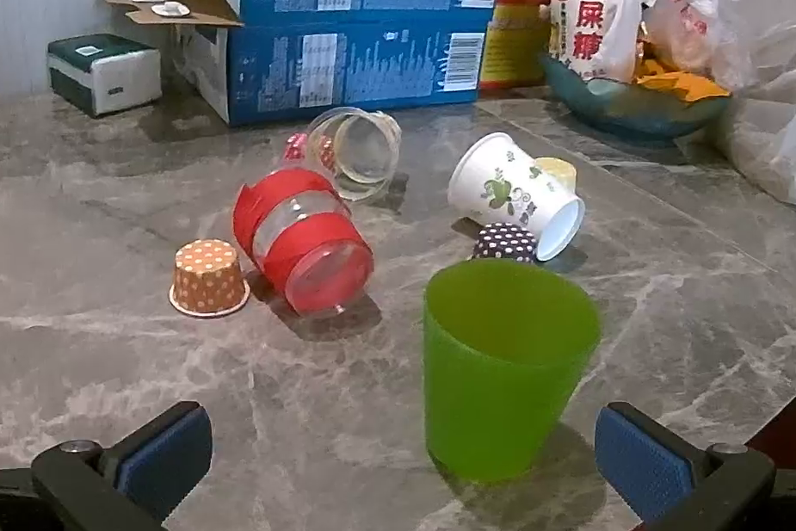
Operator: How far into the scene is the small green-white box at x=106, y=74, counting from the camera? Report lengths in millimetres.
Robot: 610
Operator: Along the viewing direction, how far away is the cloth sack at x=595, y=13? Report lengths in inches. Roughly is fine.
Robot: 26
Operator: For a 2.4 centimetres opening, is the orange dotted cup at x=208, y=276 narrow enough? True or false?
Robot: False
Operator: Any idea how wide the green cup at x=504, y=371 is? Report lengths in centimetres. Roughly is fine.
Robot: 6
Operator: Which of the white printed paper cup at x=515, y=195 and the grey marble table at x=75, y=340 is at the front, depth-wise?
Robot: grey marble table
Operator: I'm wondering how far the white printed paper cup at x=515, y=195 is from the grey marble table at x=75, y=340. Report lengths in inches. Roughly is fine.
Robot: 12
